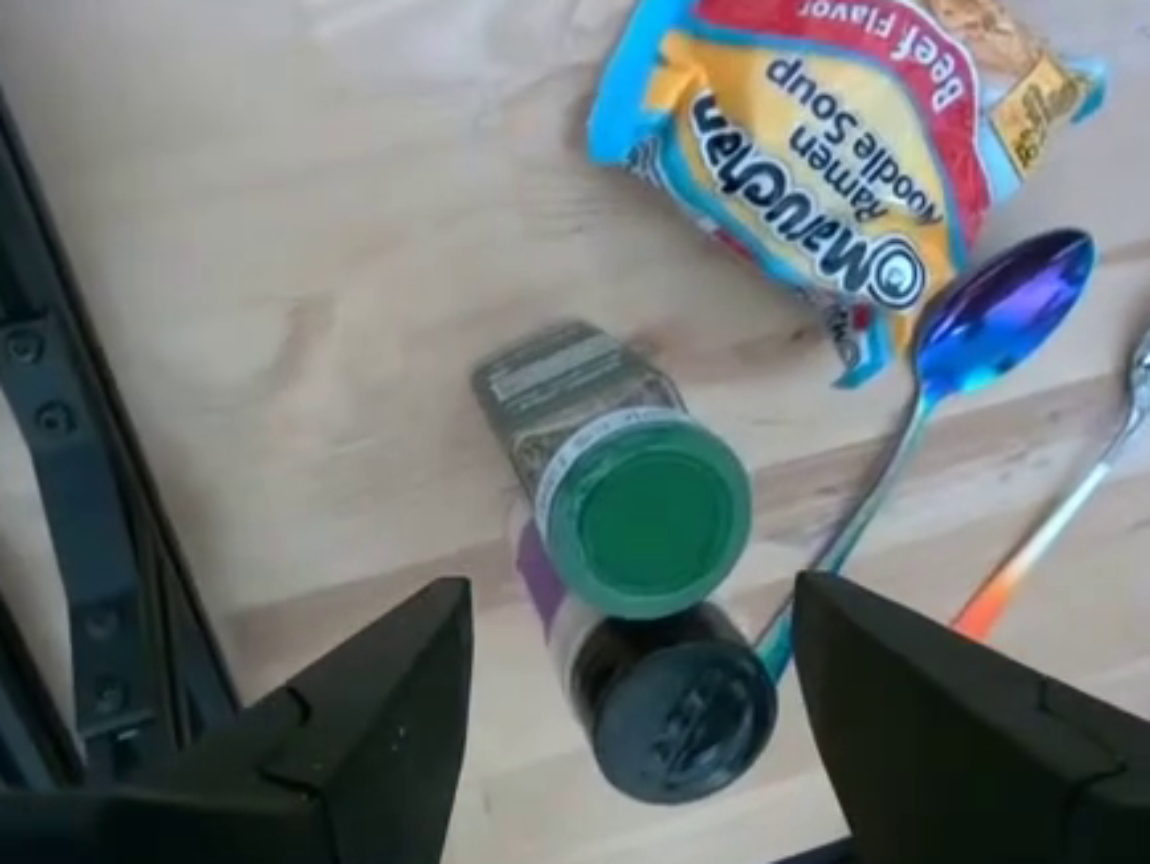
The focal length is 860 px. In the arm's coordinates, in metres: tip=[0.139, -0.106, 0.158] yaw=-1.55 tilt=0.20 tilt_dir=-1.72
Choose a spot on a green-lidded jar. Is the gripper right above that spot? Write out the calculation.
Green-lidded jar: at (631, 473)
Going straight down, the gripper lands at: (472, 311)
Error right in the image: about 0.020 m
Error up in the image: about -0.011 m
Image right, in the arm's axes = (cos(yaw), sin(yaw)) = (cos(-1.55), sin(-1.55)) = (0.021, -1.000)
Image up, in the arm's axes = (-sin(yaw), cos(yaw)) = (1.000, 0.021)
Move = error right * image right + error up * image up = 0.020 * (0.021, -1.000) + (-0.011) * (1.000, 0.021) = (-0.011, -0.020) m
Target = tip + move = (0.139, -0.106) + (-0.011, -0.020) = (0.128, -0.126) m
Length of the move = sqrt((-0.011)^2 + (-0.020)^2) = 0.023 m
Lined up (within 0.02 m)? 0.023 >= 0.02, so no
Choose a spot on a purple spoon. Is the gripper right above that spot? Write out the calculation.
Purple spoon: at (997, 314)
Going straight down, the gripper lands at: (472, 311)
Error right in the image: about 0.166 m
Error up in the image: about -0.003 m
Image right, in the arm's axes = (cos(yaw), sin(yaw)) = (cos(-1.55), sin(-1.55)) = (0.021, -1.000)
Image up, in the arm's axes = (-sin(yaw), cos(yaw)) = (1.000, 0.021)
Move = error right * image right + error up * image up = 0.166 * (0.021, -1.000) + (-0.003) * (1.000, 0.021) = (0.000, -0.166) m
Target = tip + move = (0.139, -0.106) + (0.000, -0.166) = (0.139, -0.272) m
Length of the move = sqrt(0.000^2 + (-0.166)^2) = 0.166 m
Lined up (within 0.02 m)? 0.166 >= 0.02, so no
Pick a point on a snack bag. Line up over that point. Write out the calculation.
Snack bag: at (838, 99)
Going straight down, the gripper lands at: (472, 311)
Error right in the image: about 0.090 m
Error up in the image: about 0.060 m
Image right, in the arm's axes = (cos(yaw), sin(yaw)) = (cos(-1.55), sin(-1.55)) = (0.021, -1.000)
Image up, in the arm's axes = (-sin(yaw), cos(yaw)) = (1.000, 0.021)
Move = error right * image right + error up * image up = 0.090 * (0.021, -1.000) + 0.060 * (1.000, 0.021) = (0.062, -0.089) m
Target = tip + move = (0.139, -0.106) + (0.062, -0.089) = (0.201, -0.195) m
Length of the move = sqrt(0.062^2 + (-0.089)^2) = 0.108 m
Lined up before moving (within 0.02 m)? 0.108 >= 0.02, so no
